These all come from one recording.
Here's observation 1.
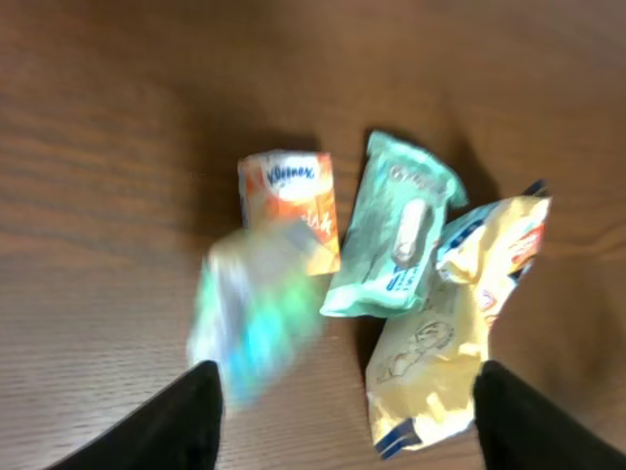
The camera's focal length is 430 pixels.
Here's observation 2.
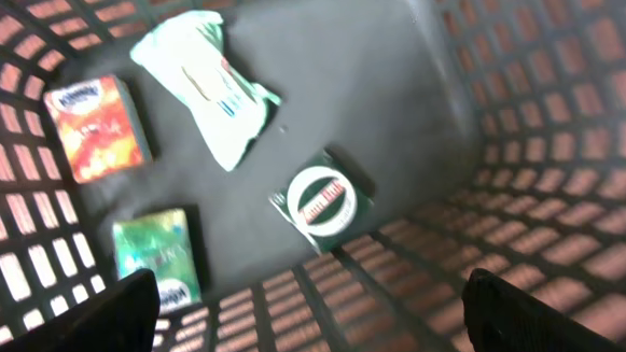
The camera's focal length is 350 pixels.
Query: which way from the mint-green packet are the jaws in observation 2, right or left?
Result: right
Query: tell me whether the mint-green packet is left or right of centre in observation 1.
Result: right
